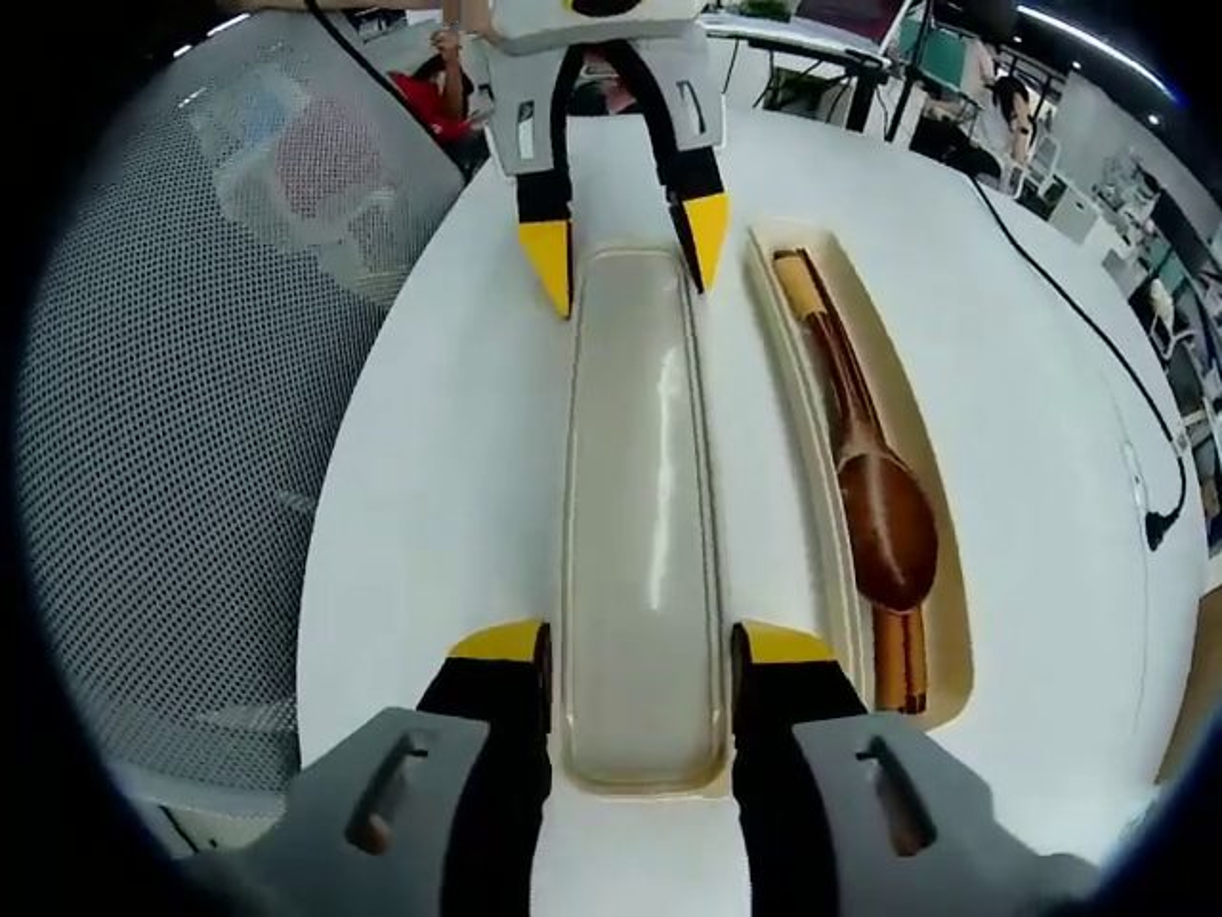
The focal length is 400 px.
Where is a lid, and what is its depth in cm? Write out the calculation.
Position in the image: (640, 516)
Opposite edges: (564, 520), (715, 520)
Size in the image = 715 - 564 = 151 px
True size ≈ 5.1 cm
Distance from the camera = focal length * true size / size in the image = 400 * 5.1 / 151 = 13.5 cm
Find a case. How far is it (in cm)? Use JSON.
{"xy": [955, 631], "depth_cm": 9.6}
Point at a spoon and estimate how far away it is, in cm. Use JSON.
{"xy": [888, 526], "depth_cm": 11.0}
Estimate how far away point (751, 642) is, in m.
0.09
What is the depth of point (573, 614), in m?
0.12
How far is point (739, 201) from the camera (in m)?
0.23
